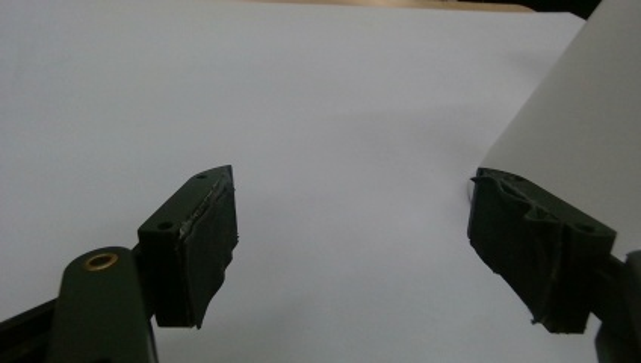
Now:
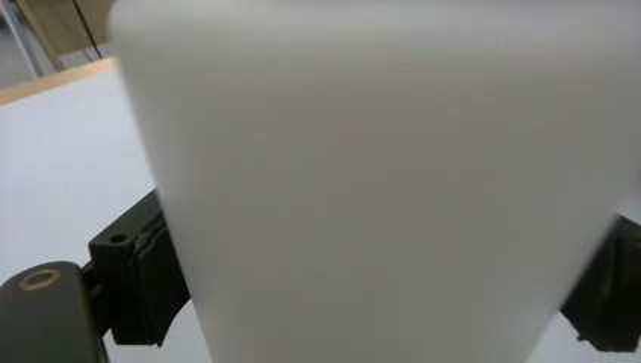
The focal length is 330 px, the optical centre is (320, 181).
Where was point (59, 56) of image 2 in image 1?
out of view
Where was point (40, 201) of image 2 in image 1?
[338, 81]
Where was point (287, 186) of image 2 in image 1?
out of view
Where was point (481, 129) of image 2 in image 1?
out of view
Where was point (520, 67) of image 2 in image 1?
out of view
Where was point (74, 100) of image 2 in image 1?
[333, 18]
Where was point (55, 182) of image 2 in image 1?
[344, 72]
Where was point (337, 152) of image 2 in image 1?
out of view
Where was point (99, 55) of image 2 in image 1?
out of view
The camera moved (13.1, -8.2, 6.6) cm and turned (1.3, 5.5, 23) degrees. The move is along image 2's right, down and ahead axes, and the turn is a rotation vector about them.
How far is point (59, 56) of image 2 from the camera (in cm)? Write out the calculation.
Same point in image 1: out of view, so can't triangulate
Depth ≈ 126.4 cm
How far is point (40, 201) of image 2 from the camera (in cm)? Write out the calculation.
Same point in image 1: (338, 81)
Lens distortion: small
Without the rotation = (338, 81) rotated by (-1.3, -5.5, -23) degrees = (268, 96)
Shift in x = 268 - 40 = 228 px
Pixels from centre = 268 - 320 = -52 px
Depth = (focal length × move right - pixels from centre × move ahead) / shift = (330 × 13.1 - (-52) × 6.6) / 228 = (4323 - (-343.2)) / 228 = 4666.2 / 228 = 20.5 cm
